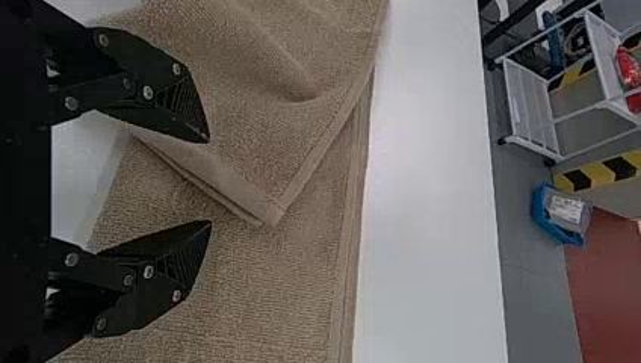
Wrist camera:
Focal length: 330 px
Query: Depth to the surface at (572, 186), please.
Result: 1.81m
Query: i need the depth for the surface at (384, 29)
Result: 0.36m
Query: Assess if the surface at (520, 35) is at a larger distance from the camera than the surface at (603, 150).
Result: Yep
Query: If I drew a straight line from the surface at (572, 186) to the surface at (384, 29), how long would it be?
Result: 1.97m
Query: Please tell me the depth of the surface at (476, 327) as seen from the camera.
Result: 0.28m
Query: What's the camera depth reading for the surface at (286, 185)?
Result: 0.23m
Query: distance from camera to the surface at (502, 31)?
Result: 1.91m
